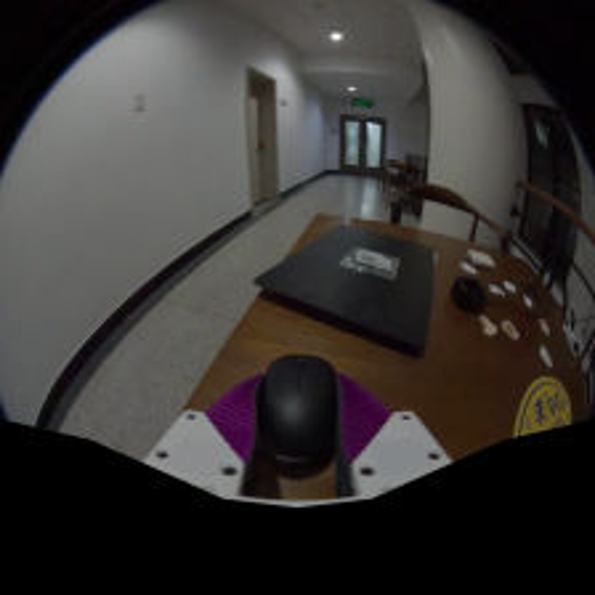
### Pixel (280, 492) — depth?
Around 0.122 metres.

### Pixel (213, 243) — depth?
Around 2.296 metres.

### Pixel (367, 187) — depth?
Around 5.060 metres.

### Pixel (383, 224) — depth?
Around 0.547 metres.

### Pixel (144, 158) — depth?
Around 1.126 metres.

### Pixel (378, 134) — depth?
Around 5.150 metres.

